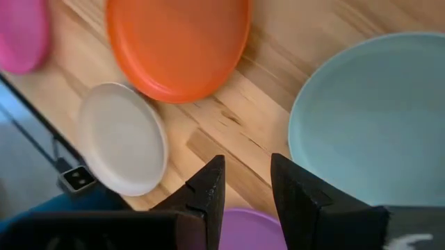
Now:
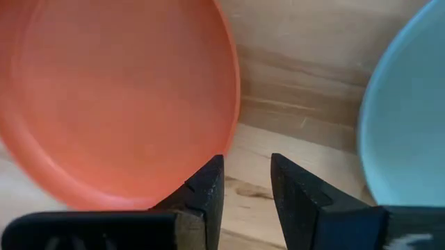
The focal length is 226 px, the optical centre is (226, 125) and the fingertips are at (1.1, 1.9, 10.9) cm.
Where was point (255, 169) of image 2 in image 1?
[236, 103]
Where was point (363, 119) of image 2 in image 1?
[299, 94]
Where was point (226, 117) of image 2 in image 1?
[229, 62]
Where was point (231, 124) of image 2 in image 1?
[230, 68]
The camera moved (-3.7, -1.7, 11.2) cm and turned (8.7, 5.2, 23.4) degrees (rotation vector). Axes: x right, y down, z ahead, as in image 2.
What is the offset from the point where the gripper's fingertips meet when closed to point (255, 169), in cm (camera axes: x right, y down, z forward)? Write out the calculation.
Match in image 1: (236, 103)
Lens distortion: small
Corrected for the turn = (236, 103) rotated by (-8.7, -5.2, -23.4) degrees = (213, 138)
Parallax in x = 213 - 255 = -42 px
Pixels from centre = 213 - 226 = -13 px
Depth = (focal length × move right - pixels from centre × move ahead) / parallax = (226 × (-3.7) - (-13) × 11.2) / (-42) = (-836.2 - (-145.6)) / (-42) = -690.6 / (-42) = 16.4 cm
Right of the camera = (x - centre x) × depth / focal length = (255 - 226) × 16.4 / 226 = 2.1 cm
Down from the camera = (y - centre y) × depth / focal length = (169 - 125) × 16.4 / 226 = 3.2 cm
From the fingertips = (right, down, depth) - fingertips = (2.1, 3.2, 16.4) - (1.1, 1.9, 10.9) = (1.0, 1.3, 5.5) cm
Between the fingers? no
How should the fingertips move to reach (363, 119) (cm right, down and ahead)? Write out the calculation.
Match in image 1: (299, 94)
Lens distortion: small
Corrected for the turn = (299, 94) rotated by (-8.7, -5.2, -23.4) degrees = (266, 107)
Parallax in x = 266 - 363 = -97 px
Pixels from centre = 266 - 226 = 40 px
Depth = (focal length × move right - pixels from centre × move ahead) / parallax = (226 × (-3.7) - 40 × 11.2) / (-97) = (-836.2 - 448) / (-97) = -1284.2 / (-97) = 13.2 cm
Right of the camera = (x - centre x) × depth / focal length = (363 - 226) × 13.2 / 226 = 8.0 cm
Down from the camera = (y - centre y) × depth / focal length = (119 - 125) × 13.2 / 226 = -0.4 cm
From the fingertips = (right, down, depth) - fingertips = (8.0, -0.4, 13.2) - (1.1, 1.9, 10.9) = (6.9, -2.3, 2.3) cm
Between the fingers? no
